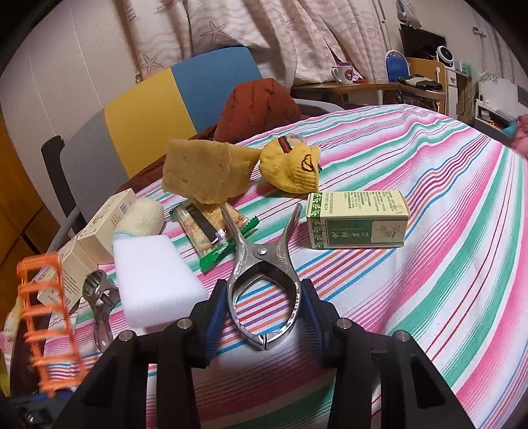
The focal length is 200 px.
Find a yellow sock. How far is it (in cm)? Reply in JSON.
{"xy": [293, 168], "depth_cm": 19.0}
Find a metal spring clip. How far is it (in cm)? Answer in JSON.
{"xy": [264, 264], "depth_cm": 13.0}
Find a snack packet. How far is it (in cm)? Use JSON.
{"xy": [211, 231], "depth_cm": 17.0}
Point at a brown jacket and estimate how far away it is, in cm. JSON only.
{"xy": [257, 105], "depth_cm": 38.7}
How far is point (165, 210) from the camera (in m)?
0.258
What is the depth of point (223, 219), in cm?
17.6
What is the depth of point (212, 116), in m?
0.765
